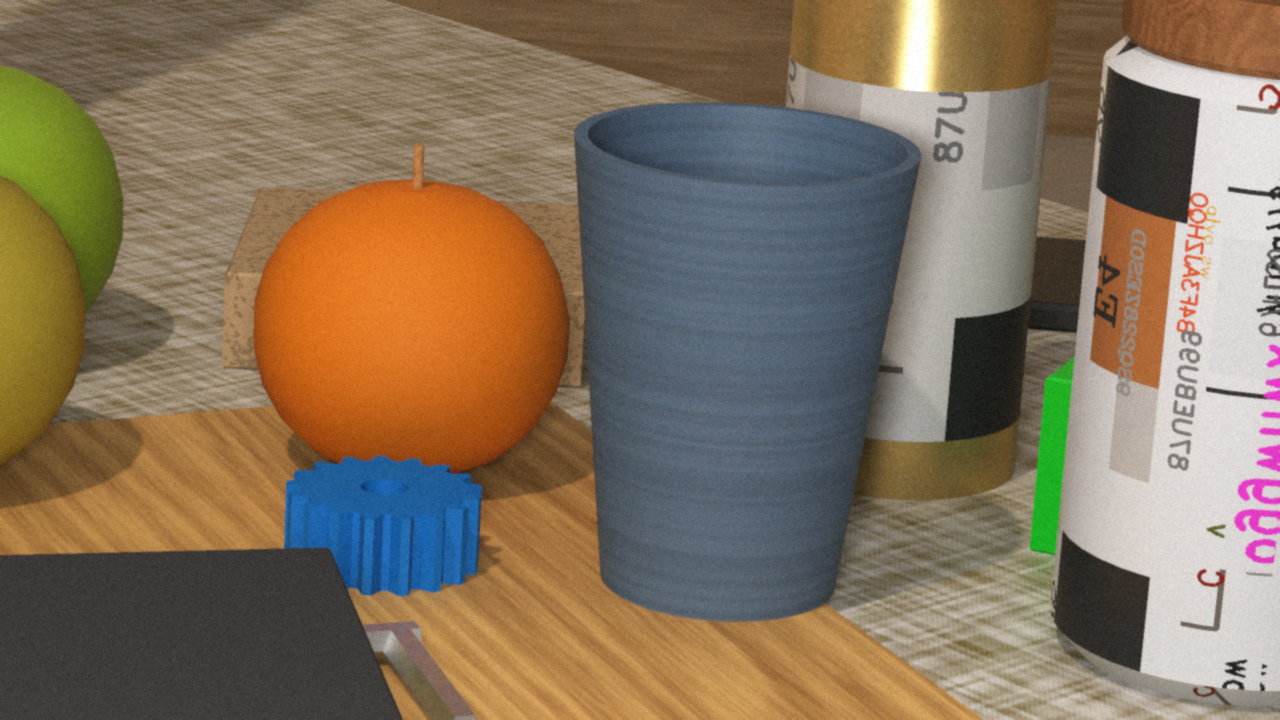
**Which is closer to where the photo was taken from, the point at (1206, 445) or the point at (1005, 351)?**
The point at (1206, 445) is closest.

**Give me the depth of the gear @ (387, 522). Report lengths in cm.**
80 cm, roughly.

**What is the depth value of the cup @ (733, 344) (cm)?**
Around 77 cm.

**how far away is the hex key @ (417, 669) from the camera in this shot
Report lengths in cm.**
It's about 74 cm away.

